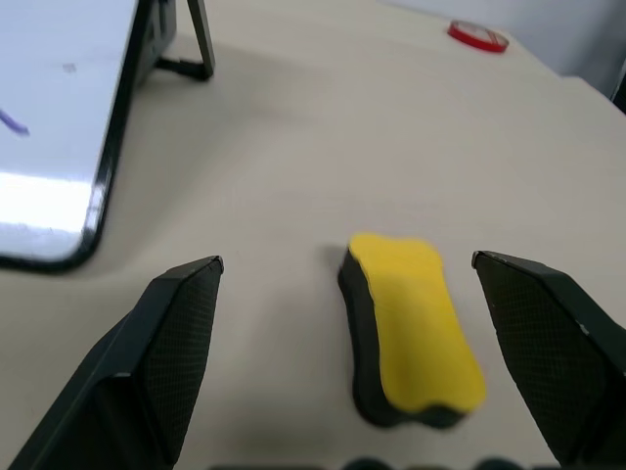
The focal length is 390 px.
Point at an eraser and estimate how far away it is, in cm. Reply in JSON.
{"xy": [412, 329], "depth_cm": 13.7}
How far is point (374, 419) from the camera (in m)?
0.130
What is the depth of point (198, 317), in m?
0.085
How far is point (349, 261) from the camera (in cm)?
16.0
